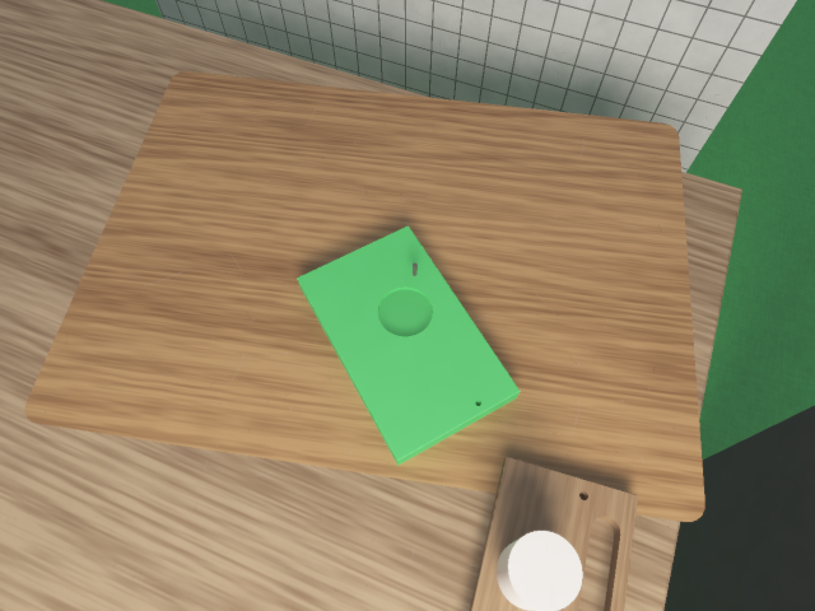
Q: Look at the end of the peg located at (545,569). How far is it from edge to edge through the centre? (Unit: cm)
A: 4.3
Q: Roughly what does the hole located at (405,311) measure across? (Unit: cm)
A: 4.4
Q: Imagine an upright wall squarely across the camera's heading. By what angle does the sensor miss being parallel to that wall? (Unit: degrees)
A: 63
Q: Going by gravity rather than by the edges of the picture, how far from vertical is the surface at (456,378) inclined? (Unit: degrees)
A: 90
